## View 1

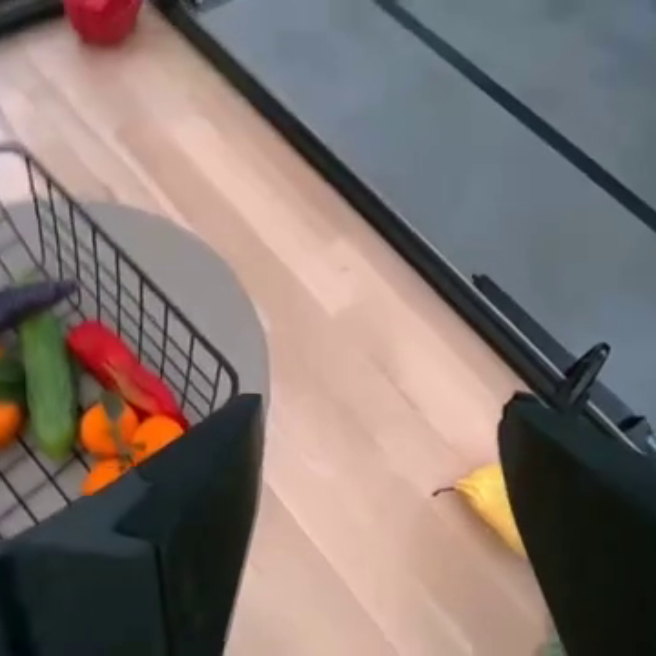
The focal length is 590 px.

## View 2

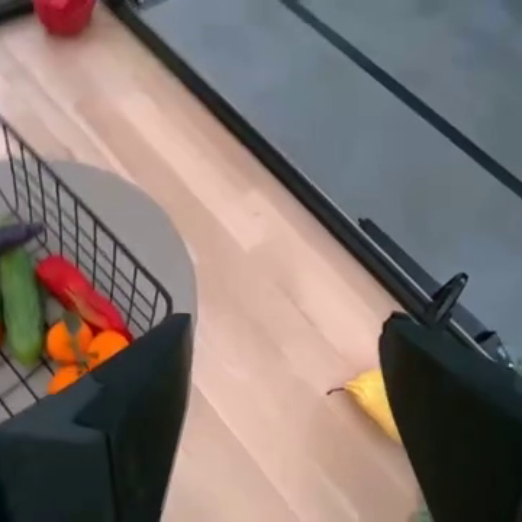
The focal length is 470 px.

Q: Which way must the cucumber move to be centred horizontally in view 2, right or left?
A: Right.
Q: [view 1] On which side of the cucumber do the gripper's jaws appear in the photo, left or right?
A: Right.
